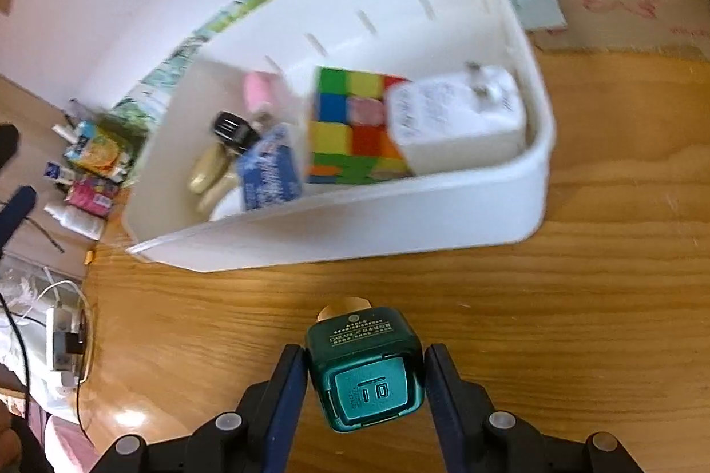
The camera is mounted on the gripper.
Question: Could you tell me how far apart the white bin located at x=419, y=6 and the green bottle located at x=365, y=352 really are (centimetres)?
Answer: 29.8 cm

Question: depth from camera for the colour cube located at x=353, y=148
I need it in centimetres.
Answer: 17.5 cm

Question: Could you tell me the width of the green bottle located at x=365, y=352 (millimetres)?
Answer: 36 mm

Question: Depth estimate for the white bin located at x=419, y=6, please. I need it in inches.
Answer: 9.9 in

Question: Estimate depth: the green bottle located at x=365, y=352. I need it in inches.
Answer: 4.2 in

